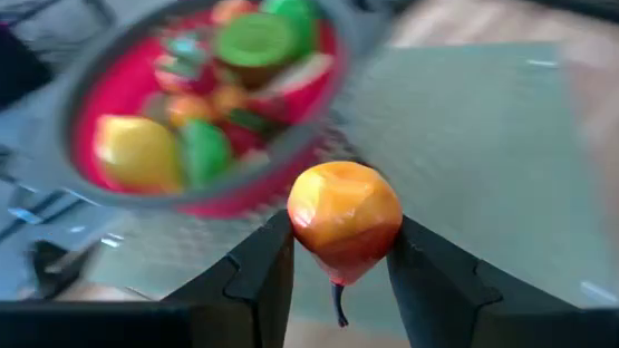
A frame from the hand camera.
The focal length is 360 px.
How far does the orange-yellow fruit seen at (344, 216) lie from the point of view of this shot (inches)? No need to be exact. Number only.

3

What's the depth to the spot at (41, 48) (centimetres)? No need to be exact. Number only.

244

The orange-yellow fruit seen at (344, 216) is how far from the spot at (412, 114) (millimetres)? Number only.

201

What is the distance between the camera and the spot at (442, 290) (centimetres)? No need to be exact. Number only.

7

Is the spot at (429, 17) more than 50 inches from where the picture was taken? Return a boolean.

False

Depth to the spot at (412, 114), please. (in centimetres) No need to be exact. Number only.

27

